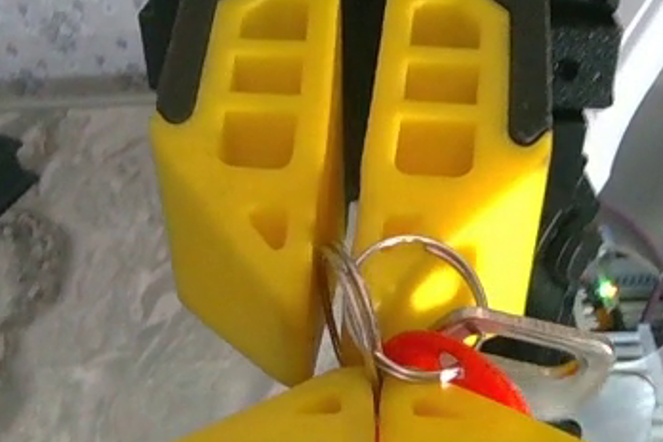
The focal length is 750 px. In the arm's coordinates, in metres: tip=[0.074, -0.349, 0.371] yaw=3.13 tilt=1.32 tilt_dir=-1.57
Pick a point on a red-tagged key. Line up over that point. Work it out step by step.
Red-tagged key: pixel (416, 349)
Going straight down, the gripper lands at: (374, 414)
Offset right in the image ~ 0.006 m
Offset up in the image ~ 0.003 m
Image right, in the arm's axes = (cos(yaw), sin(yaw)) = (cos(3.13), sin(3.13)) = (-1.000, 0.012)
Image up, in the arm's axes = (-sin(yaw), cos(yaw)) = (-0.012, -1.000)
Move = offset right * image right + offset up * image up = 0.006 * (-1.000, 0.012) + 0.003 * (-0.012, -1.000) = (-0.006, -0.003) m
New position = tip + move = (0.074, -0.349) + (-0.006, -0.003) = (0.068, -0.352) m
Distance to move = sqrt((-0.006)**2 + (-0.003)**2) = 0.007 m
Lined up already (within 0.02 m)? 0.007 < 0.02, so yes
